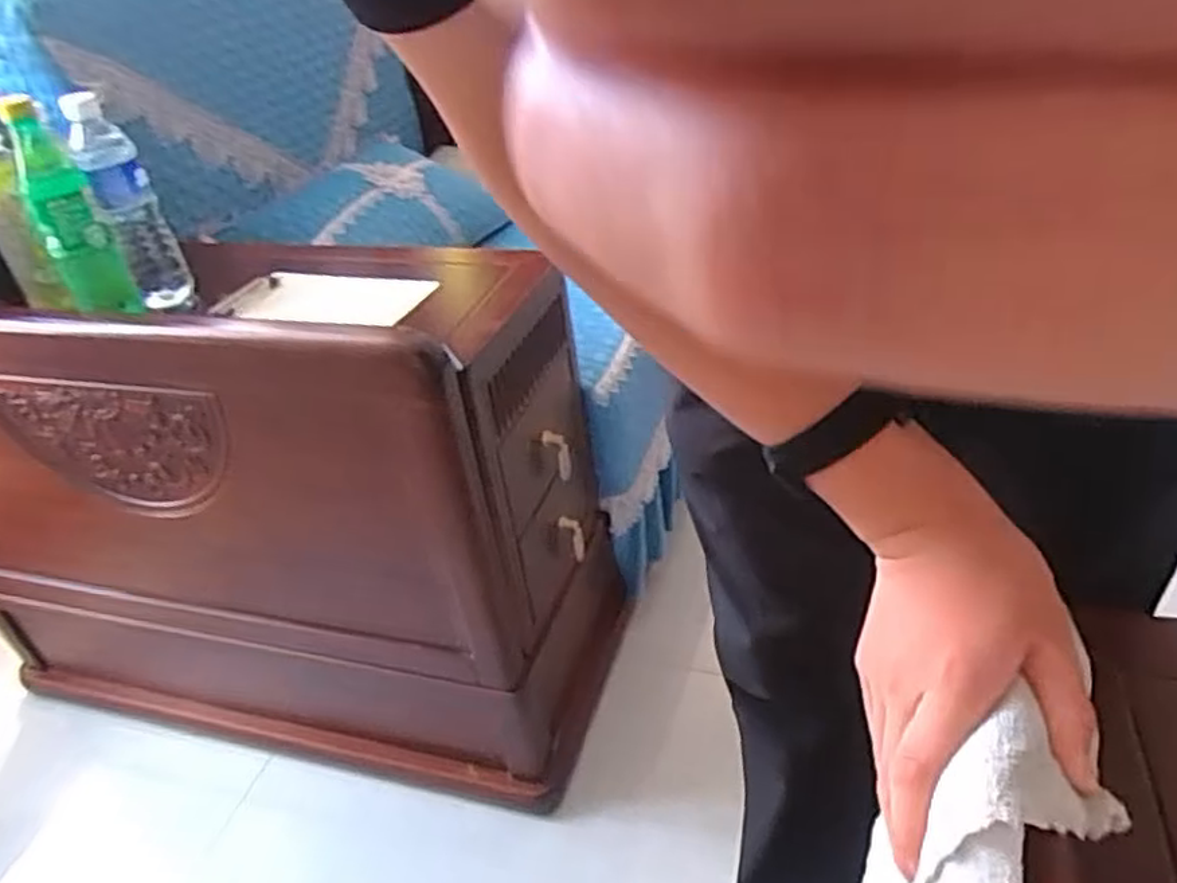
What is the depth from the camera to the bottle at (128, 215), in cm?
92.3
